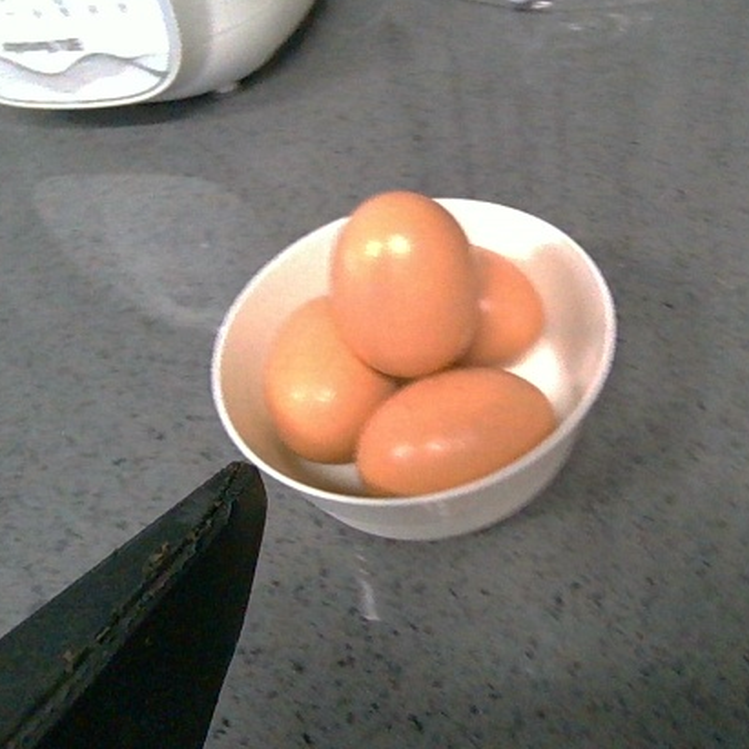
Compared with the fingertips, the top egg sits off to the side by 2.9 centimetres to the left.
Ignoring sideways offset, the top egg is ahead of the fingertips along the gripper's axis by 9.0 centimetres.
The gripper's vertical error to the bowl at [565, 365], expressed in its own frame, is 6.1 centimetres down.
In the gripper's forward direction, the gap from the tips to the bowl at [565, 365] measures 12.1 centimetres.
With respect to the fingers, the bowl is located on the right.
